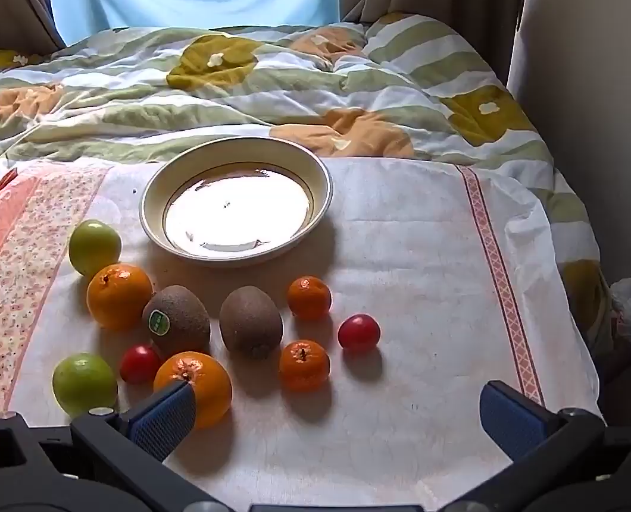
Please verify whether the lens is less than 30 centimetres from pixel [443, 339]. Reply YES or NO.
NO.
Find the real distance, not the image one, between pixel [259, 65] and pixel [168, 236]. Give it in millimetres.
710 millimetres.
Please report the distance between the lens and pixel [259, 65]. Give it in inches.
39.3 inches.
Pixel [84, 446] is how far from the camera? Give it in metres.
0.072 metres.
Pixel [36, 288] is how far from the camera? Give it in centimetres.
40.4 centimetres.
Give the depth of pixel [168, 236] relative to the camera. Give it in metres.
0.441 metres.
